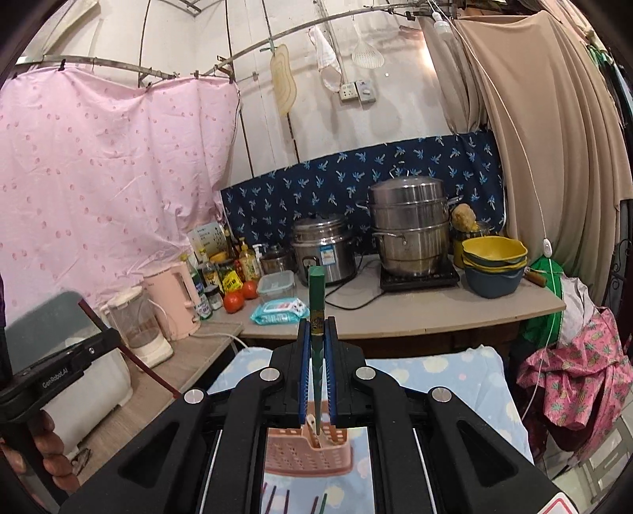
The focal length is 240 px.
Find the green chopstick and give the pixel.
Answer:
(316,304)

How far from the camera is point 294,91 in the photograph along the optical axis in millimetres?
835

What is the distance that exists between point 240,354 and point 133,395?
0.357 m

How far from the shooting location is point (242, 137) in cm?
124.0

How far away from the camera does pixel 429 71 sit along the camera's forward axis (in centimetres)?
87.1

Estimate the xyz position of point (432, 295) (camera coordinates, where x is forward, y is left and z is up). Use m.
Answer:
(0.747, -0.379, -0.097)

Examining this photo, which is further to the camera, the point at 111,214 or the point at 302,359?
the point at 111,214

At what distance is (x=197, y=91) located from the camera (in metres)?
0.908

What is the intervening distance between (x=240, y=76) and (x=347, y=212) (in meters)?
1.071

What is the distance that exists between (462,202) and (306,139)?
0.832 metres

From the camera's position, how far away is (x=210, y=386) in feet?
1.985

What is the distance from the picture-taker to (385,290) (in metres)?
0.847

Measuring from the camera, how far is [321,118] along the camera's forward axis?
110.7 cm

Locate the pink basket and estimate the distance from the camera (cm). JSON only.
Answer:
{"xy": [306, 452], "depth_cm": 26.5}

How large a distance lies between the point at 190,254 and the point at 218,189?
414 millimetres

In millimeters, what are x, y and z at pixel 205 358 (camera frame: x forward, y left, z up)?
(603, 314, -260)

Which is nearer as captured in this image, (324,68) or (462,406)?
(462,406)

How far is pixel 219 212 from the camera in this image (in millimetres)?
1309

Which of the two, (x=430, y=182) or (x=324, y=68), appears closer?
(x=430, y=182)
